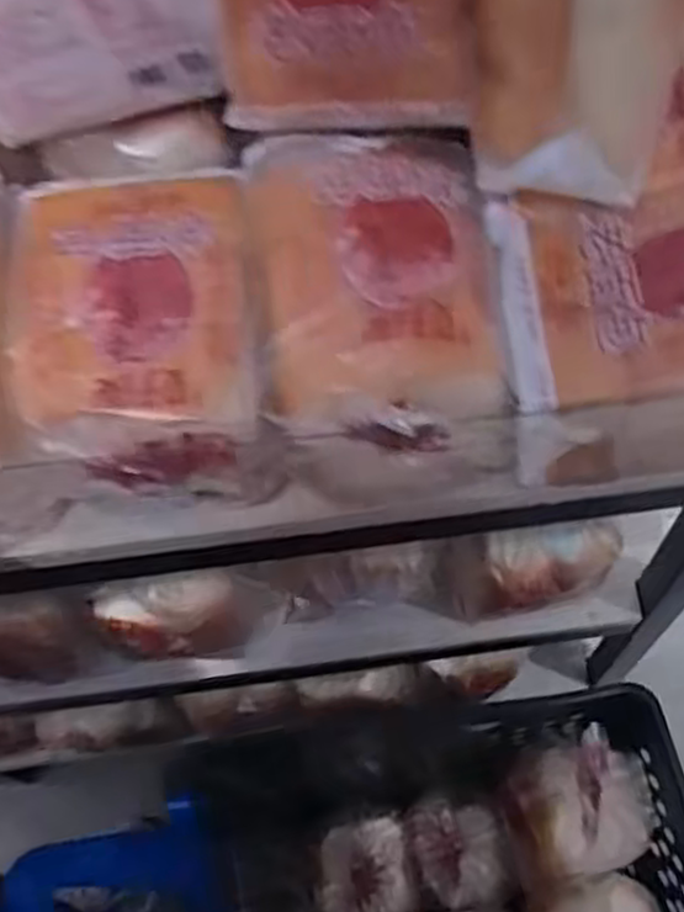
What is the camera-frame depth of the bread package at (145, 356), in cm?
54.0
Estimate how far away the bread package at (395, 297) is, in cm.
54.0
